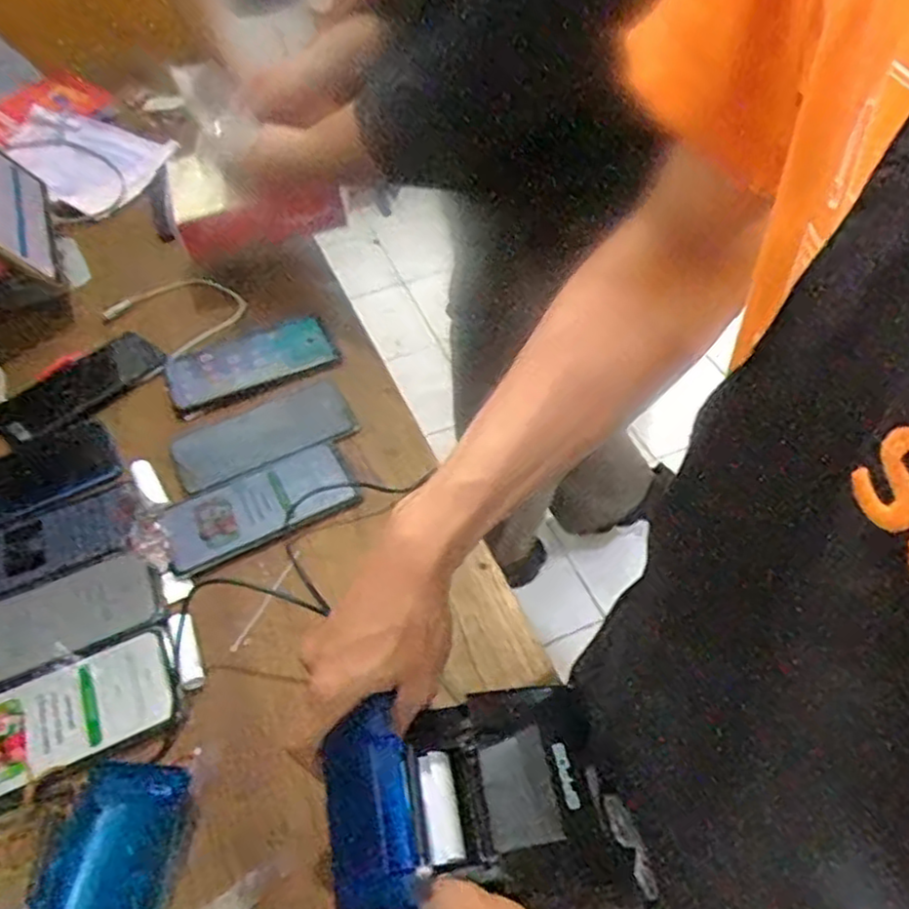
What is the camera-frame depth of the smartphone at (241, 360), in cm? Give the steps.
Edges: (168, 390), (328, 335)
Physical size across the view ≈ 17.6 cm
Size in the image = sqrt((328 - 168)^2 + (390 - 335)^2) = 169 px
Focal length ≈ 710 px
Depth = focal length * physical size / size in the image = 710 * 17.6 / 169 = 73.9 cm
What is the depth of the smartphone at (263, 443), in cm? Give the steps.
Edges: (175, 467), (346, 403)
Physical size across the view ≈ 17.4 cm
Size in the image = sqrt((346 - 175)^2 + (467 - 403)^2) = 183 px
Depth = focal length * physical size / size in the image = 710 * 17.4 / 183 = 67.5 cm
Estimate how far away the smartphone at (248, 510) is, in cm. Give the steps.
Edges: (167, 549), (349, 472)
Physical size across the view ≈ 17.0 cm
Size in the image = sqrt((349 - 167)^2 + (549 - 472)^2) = 198 px
Depth = focal length * physical size / size in the image = 710 * 17.0 / 198 = 61.0 cm
